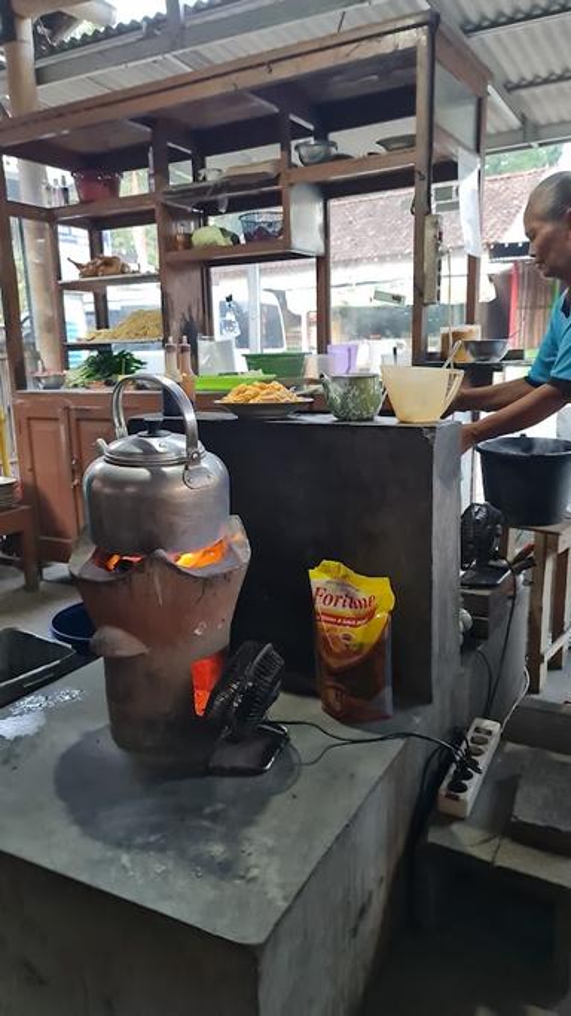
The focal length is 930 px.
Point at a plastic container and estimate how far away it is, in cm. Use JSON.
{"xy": [421, 391], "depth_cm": 194.8}
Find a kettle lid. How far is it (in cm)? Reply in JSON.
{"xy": [149, 447], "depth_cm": 175.1}
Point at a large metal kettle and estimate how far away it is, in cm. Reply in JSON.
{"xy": [155, 485], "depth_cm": 169.1}
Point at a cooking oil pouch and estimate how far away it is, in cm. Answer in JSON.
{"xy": [353, 643], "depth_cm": 188.8}
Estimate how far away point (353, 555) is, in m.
2.058
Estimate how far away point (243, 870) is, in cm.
153.5
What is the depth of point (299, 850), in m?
1.569
